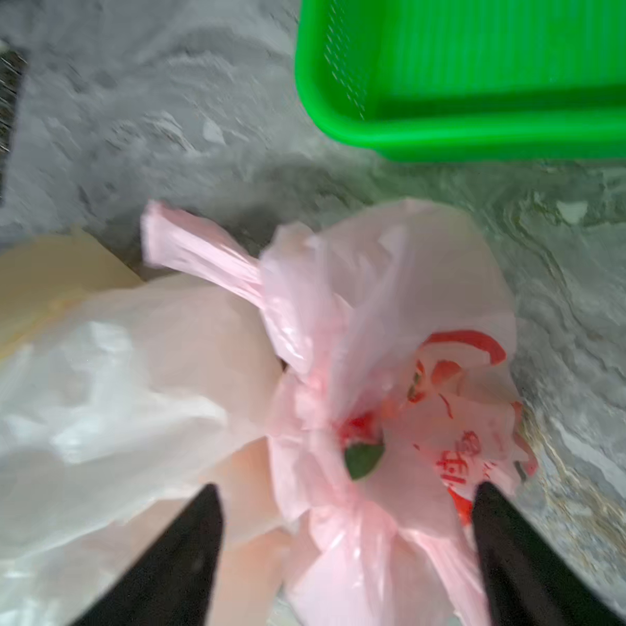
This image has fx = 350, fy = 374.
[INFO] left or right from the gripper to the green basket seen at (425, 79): right
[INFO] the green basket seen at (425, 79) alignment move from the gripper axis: right by 67 mm; up by 119 mm
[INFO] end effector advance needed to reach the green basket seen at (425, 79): 314 mm
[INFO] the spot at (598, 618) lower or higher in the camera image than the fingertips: lower
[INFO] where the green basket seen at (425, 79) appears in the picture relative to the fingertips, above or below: above
